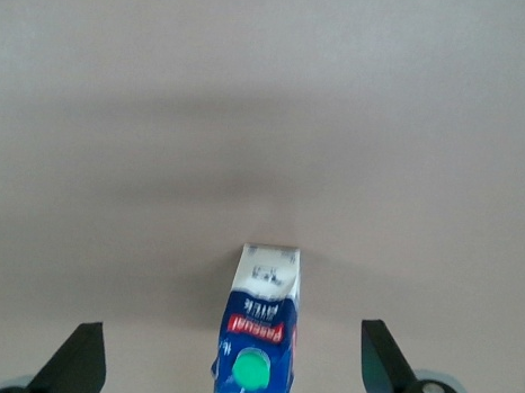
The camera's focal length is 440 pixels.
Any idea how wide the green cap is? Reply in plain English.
3.5 centimeters or so.
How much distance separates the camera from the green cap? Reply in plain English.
It's 40.2 centimeters away.
